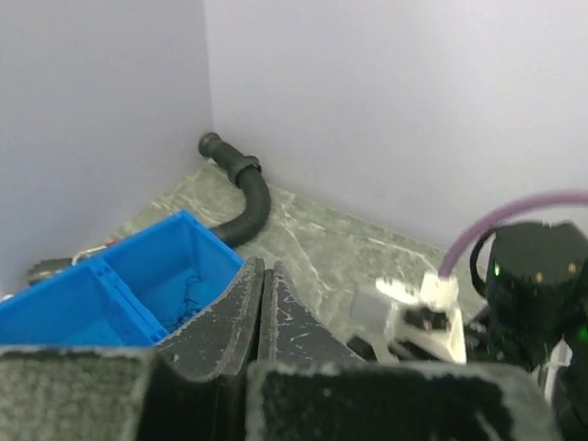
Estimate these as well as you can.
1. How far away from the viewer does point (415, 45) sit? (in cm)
70.4 centimetres
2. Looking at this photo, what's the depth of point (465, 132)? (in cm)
74.4 centimetres
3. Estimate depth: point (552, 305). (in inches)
12.5 inches
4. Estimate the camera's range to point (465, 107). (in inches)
28.4 inches
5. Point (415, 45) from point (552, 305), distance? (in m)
0.496 metres
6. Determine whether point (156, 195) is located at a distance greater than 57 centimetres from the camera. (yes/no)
Yes
